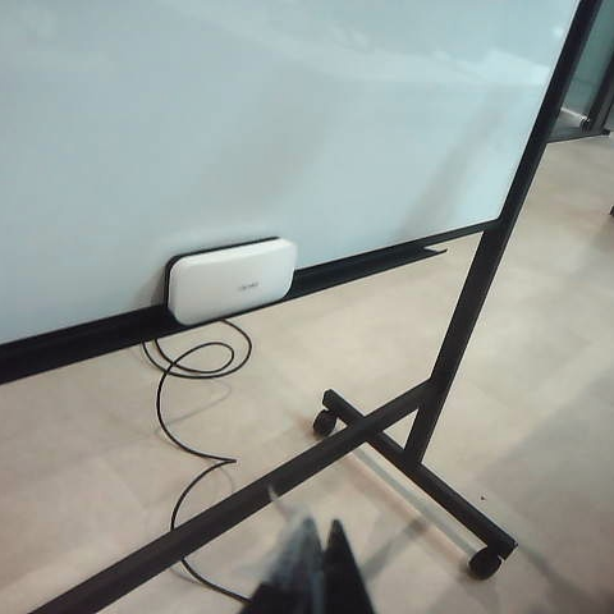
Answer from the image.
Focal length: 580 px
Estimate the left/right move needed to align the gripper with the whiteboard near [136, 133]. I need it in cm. Around 16 cm left.
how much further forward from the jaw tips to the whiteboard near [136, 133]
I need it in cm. About 35 cm, forward only.
